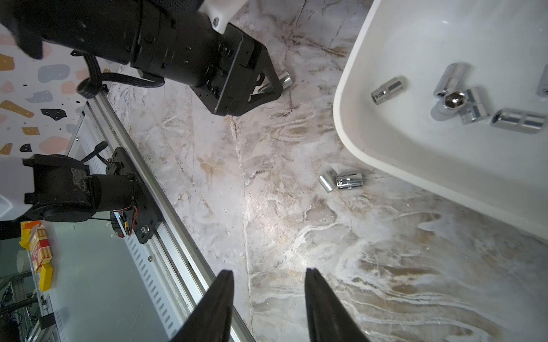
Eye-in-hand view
Would the hand remain short of the box at x=341, y=118 following a 150 mm forward move along its axis? Write 1 for yes and 0 for no.
0

Where does the box at x=341, y=118 lie vertically with respect to the gripper's line of approach, according to the wrist camera?
Up: 52 mm

Tell me if the box at x=341, y=118 is further right than the fingers. Write 1 for yes and 0 for no.
1

